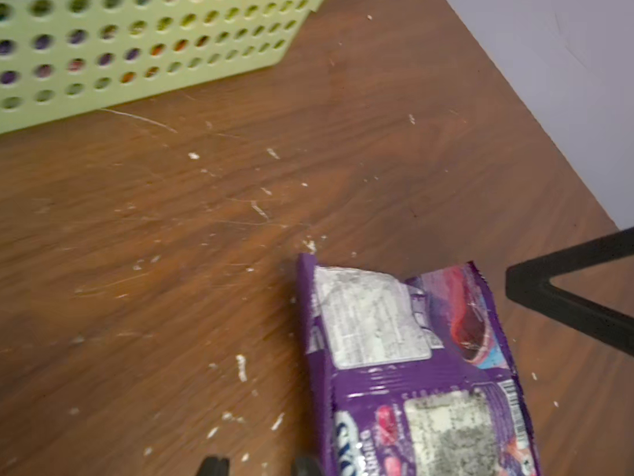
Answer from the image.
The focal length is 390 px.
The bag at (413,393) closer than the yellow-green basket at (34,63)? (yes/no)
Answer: no
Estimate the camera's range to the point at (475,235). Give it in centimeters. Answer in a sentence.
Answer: The z-distance from the camera to the point at (475,235) is 36.0 cm.
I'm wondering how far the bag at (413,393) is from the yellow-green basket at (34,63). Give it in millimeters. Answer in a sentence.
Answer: Measured in 3D, the distance from the yellow-green basket at (34,63) to the bag at (413,393) is 245 mm.
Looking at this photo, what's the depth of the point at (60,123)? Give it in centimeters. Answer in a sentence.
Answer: Seen from the camera, the point at (60,123) lies at a depth of 19.3 cm.
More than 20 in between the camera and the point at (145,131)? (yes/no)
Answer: no
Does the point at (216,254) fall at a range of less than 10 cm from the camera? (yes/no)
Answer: no
